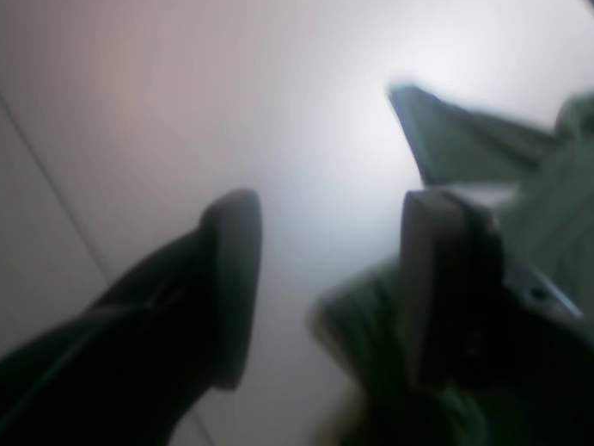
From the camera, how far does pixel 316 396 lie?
0.905 ft

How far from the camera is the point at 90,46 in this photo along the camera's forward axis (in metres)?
0.314

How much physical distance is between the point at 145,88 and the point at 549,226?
0.364m

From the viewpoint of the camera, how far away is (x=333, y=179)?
13.80 inches

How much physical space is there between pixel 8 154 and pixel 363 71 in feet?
0.904

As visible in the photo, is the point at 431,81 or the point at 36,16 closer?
the point at 36,16

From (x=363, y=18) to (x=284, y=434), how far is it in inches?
14.42

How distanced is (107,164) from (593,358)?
0.277 m

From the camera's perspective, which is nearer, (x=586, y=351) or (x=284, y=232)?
(x=586, y=351)

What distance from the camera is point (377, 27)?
17.57 inches

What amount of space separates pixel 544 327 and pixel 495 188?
38.5 centimetres

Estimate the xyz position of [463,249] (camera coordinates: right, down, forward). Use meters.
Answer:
(0.031, 0.005, 0.085)

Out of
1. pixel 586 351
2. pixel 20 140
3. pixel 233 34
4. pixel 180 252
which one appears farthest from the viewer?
pixel 233 34

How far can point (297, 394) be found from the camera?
27.2 cm

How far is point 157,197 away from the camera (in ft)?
0.953

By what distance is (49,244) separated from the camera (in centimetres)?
25.6

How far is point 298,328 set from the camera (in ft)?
0.952

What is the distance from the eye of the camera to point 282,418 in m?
0.264

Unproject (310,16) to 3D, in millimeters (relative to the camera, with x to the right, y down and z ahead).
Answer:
(13, -178, 412)

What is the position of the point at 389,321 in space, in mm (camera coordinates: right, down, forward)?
(62, 65, 303)

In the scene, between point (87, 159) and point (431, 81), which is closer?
point (87, 159)

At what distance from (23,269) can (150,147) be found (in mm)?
101

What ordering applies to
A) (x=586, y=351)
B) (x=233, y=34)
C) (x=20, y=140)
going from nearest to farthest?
(x=586, y=351), (x=20, y=140), (x=233, y=34)
